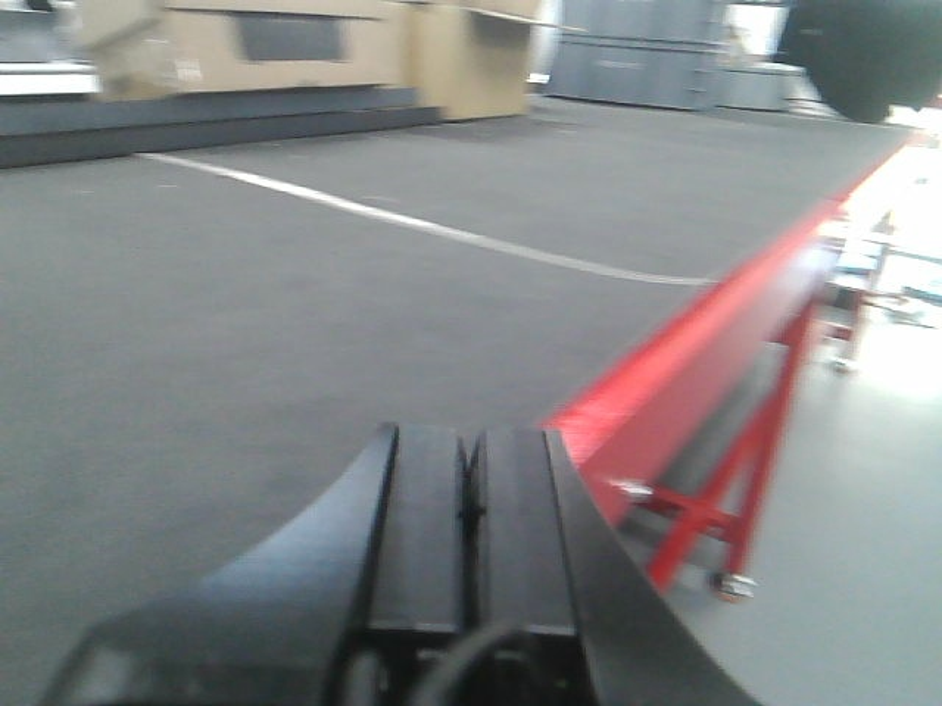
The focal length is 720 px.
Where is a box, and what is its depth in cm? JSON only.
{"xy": [152, 50], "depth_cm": 111.8}
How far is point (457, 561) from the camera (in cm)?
9.3
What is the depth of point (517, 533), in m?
0.097
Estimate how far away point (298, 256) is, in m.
0.692
